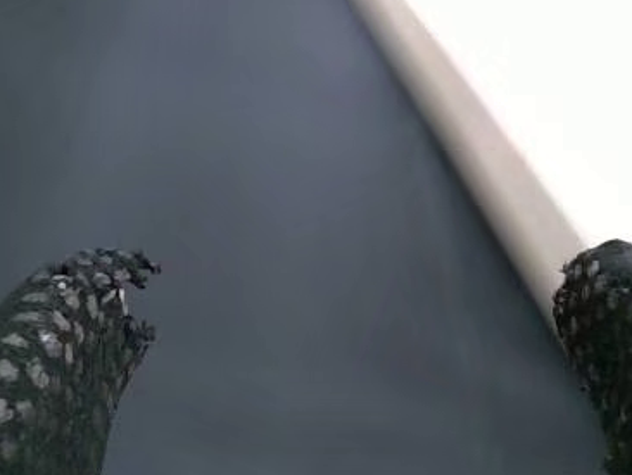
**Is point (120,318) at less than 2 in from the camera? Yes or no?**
No.

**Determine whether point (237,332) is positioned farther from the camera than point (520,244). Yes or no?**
No.

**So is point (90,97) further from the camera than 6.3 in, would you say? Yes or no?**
Yes.

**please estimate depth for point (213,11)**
Somewhere near 14.6 in.

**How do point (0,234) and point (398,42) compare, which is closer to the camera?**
The closer one is point (0,234).

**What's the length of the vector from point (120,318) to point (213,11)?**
~12.3 in

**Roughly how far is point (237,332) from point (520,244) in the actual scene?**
Somewhere around 5.3 in.

